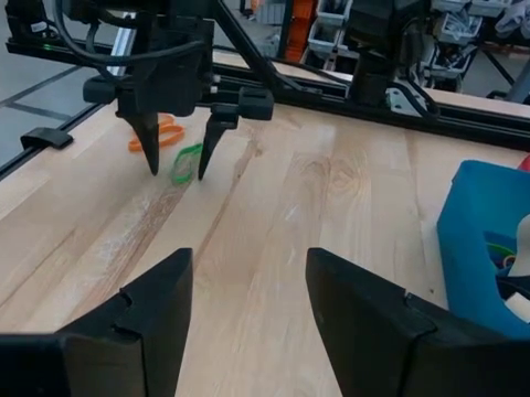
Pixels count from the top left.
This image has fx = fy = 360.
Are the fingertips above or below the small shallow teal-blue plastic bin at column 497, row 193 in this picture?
below
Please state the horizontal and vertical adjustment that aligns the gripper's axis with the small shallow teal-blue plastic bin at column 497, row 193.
255 mm right / 55 mm down
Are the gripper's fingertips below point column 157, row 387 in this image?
no
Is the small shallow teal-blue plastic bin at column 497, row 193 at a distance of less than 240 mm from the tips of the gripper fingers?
no
